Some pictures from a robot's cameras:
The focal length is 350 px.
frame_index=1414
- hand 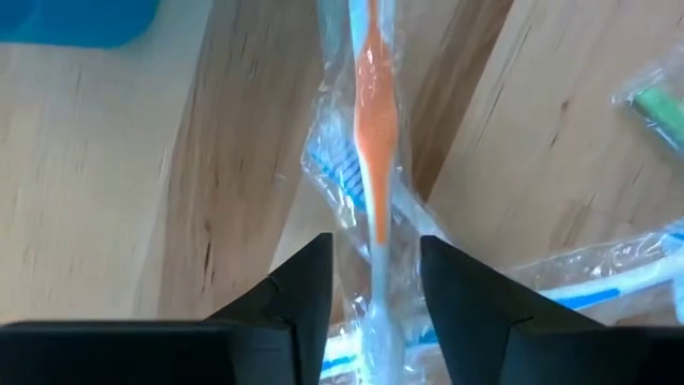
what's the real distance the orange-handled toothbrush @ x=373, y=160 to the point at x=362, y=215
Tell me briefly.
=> Close to 1.8 cm.
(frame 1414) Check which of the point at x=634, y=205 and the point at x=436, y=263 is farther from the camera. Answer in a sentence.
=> The point at x=634, y=205 is further away.
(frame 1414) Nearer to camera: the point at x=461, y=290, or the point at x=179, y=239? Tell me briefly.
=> The point at x=461, y=290, by the look of it.
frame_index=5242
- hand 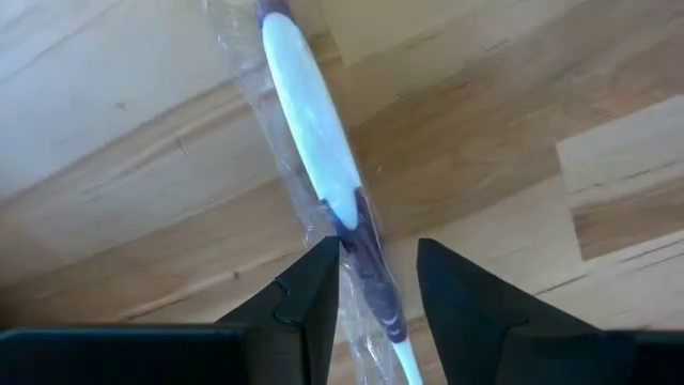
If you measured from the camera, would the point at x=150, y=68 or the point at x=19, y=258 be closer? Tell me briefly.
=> The point at x=150, y=68, it seems.
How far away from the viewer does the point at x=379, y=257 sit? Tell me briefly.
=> Approximately 11.0 cm.
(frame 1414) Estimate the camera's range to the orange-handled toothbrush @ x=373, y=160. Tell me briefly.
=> About 10.3 cm from the camera.
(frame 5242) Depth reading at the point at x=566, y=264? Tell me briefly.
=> Approximately 11.6 cm.
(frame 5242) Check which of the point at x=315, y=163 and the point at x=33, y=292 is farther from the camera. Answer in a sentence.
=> The point at x=33, y=292 is the more distant one.
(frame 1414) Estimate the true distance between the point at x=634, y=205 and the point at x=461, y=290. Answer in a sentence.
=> It's about 9.3 cm.
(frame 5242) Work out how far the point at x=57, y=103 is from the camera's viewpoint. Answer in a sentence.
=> That's 10.0 cm.
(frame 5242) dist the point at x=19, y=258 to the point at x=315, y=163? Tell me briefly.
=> Somewhere around 11.3 cm.
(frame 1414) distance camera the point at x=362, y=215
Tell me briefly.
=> Maybe 11.0 cm.
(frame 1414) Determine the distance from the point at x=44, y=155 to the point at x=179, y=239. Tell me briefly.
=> Estimated: 5.1 cm.
